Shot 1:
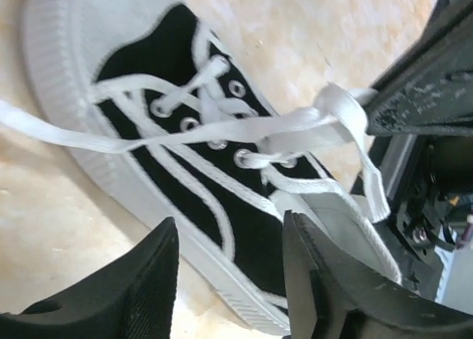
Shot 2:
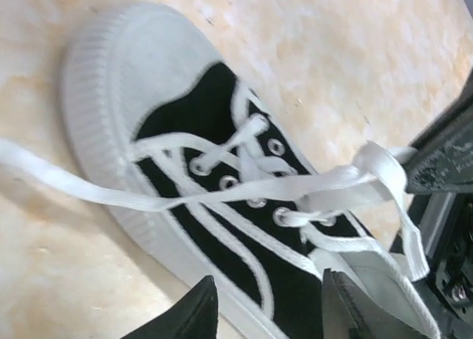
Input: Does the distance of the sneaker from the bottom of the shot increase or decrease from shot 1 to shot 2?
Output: Decrease.
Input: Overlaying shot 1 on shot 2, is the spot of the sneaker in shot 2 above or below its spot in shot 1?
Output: Below.
